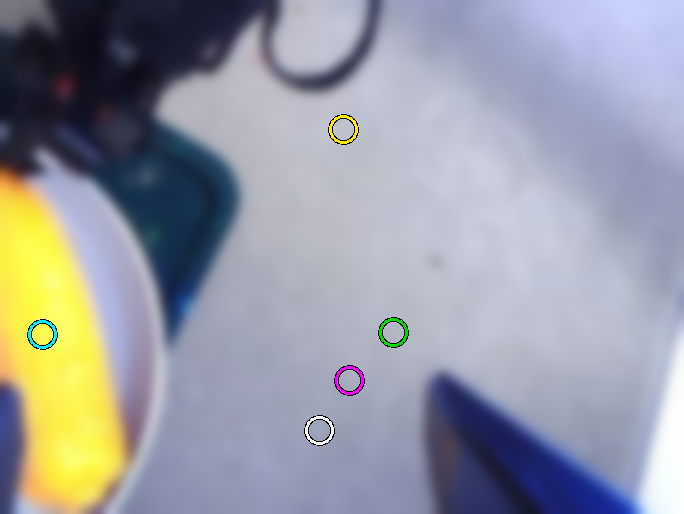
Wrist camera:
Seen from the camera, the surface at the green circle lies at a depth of 48 cm.
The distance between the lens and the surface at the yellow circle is 51 cm.
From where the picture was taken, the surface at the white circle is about 46 cm away.
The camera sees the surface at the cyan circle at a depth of 37 cm.
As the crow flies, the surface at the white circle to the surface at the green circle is 6 cm.
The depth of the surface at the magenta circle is 47 cm.
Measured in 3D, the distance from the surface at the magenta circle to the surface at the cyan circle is 15 cm.
